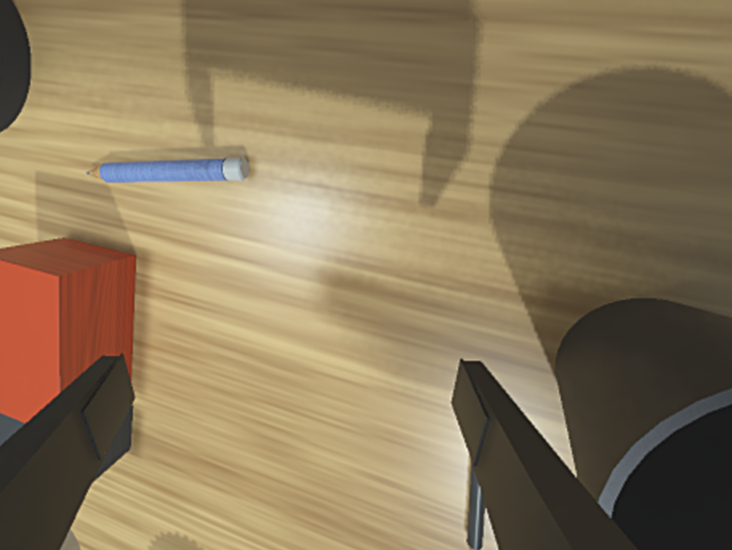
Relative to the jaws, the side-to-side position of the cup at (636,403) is 84mm right.
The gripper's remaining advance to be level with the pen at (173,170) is 105mm.
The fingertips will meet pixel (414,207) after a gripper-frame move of 49mm right, 23mm up and 80mm forward.
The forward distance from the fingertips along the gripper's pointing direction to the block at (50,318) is 64mm.
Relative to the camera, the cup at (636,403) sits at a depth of 94mm.
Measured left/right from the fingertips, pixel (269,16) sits 16mm left.
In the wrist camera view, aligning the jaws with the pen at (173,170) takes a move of 66mm left and 33mm up.
